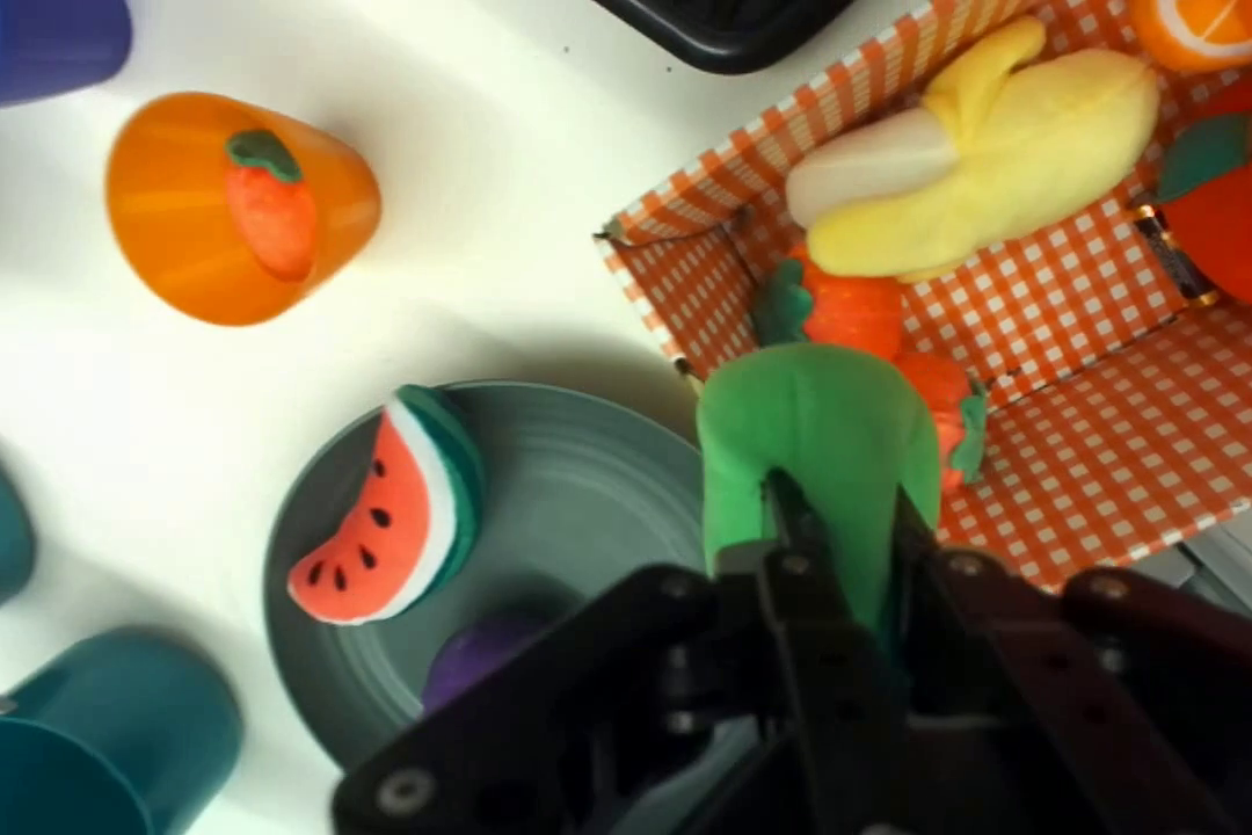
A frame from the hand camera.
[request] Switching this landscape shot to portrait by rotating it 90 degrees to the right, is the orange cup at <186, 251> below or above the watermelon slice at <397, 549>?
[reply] above
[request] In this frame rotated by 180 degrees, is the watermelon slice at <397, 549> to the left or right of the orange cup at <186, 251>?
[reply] left
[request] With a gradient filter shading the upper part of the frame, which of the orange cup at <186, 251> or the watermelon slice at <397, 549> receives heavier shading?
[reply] the orange cup
